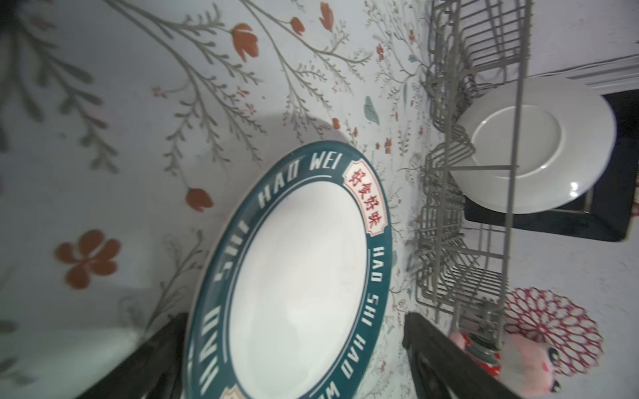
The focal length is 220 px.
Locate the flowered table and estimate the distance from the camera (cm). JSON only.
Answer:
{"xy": [104, 155], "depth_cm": 7.0}

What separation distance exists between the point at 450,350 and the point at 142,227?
10.6 centimetres

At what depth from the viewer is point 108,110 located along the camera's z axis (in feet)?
0.230

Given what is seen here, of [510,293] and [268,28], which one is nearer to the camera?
[268,28]

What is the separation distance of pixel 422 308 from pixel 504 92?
327 mm

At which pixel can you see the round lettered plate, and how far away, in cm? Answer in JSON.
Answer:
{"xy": [297, 276], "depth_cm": 13.1}

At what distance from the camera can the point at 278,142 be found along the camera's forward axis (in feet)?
0.382

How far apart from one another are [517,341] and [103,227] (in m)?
0.736

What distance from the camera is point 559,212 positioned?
370 millimetres

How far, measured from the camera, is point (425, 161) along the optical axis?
10.79 inches

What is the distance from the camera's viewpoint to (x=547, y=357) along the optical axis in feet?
1.525

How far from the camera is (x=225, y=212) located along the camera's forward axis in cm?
9.8

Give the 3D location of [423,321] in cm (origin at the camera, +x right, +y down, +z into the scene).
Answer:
(4.3, 4.2, 8.0)

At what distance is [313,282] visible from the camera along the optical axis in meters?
0.141

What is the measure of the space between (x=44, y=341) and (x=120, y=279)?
0.070ft

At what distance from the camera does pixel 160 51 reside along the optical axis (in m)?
0.078

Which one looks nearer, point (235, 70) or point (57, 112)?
point (57, 112)

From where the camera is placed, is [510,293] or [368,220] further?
[510,293]

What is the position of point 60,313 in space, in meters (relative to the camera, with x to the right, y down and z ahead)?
(-0.071, 0.032, 0.065)
